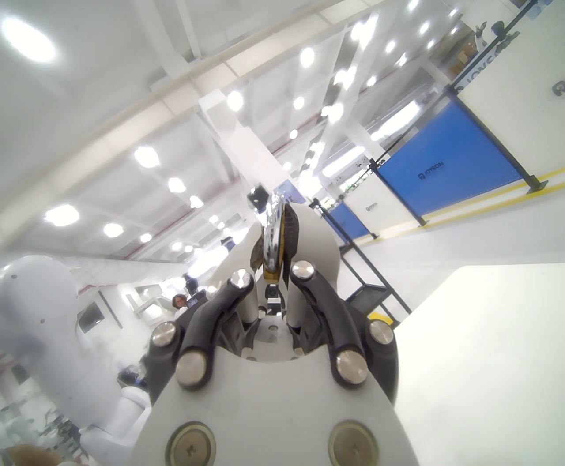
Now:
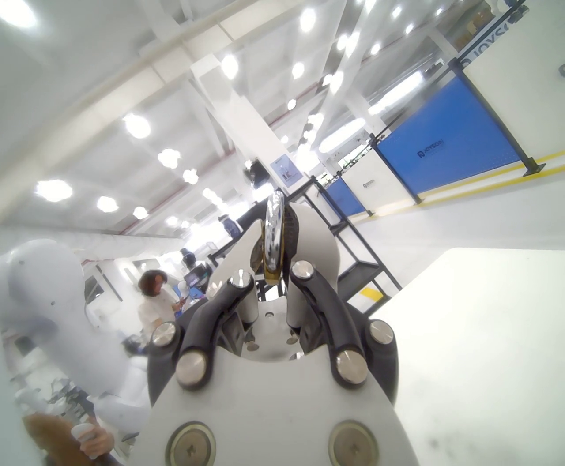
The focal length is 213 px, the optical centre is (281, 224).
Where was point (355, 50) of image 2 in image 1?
[352, 83]
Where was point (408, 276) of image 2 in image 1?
[417, 299]
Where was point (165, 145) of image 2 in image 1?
[172, 173]
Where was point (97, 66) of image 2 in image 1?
[111, 99]
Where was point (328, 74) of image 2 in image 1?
[327, 105]
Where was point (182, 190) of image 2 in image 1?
[187, 216]
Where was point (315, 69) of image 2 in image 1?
[315, 101]
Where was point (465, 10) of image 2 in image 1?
[456, 41]
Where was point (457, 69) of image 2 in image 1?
[452, 95]
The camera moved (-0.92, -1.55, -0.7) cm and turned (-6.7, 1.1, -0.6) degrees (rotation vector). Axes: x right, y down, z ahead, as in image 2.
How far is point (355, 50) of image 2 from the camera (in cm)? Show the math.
Match in image 1: (352, 83)
Lens distortion: too large to triangulate
Depth ≈ 443.2 cm
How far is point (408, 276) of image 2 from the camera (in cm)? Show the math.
Match in image 1: (417, 299)
Lens distortion: small
Without the rotation = (417, 299) rotated by (6.7, -1.1, 0.6) degrees = (406, 273)
Disparity in y = 273 - 276 = -3 px, too small to triangulate
Depth ≈ 181.1 cm
